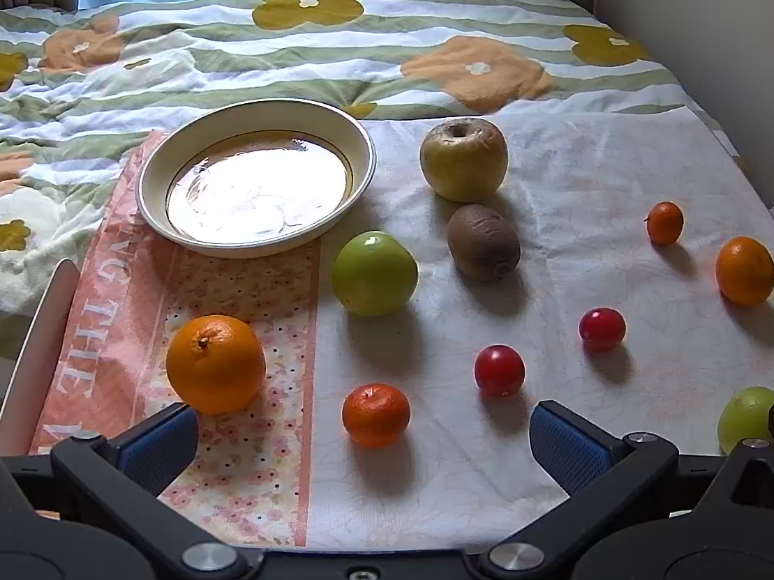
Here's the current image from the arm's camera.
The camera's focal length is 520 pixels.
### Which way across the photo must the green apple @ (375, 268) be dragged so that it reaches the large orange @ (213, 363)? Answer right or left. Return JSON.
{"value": "left"}

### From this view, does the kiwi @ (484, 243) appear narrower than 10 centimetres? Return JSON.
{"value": true}

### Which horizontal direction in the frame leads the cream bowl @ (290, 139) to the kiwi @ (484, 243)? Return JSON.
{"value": "right"}

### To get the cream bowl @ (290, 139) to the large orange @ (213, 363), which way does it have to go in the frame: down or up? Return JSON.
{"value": "down"}

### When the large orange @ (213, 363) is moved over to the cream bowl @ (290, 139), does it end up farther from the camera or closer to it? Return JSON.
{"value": "farther"}

